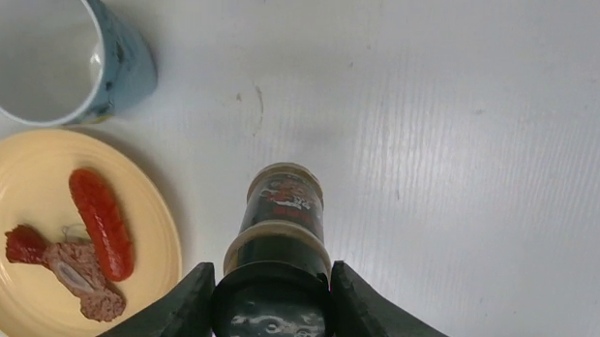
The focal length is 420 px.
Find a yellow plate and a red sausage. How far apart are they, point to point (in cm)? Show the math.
Yellow plate: pixel (14, 192), depth ≈ 34.9 cm
Red sausage: pixel (94, 198), depth ≈ 32.1 cm
Offset across the image ≈ 8.1 cm
Depth offset = 34.9 − 32.1 = 2.8 cm
Total distance = √(offset across the image² + depth offset²) = √(8.1² + 2.8²) = 8.6 cm
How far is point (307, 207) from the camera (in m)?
0.176
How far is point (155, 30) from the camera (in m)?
0.314
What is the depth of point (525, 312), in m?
0.329
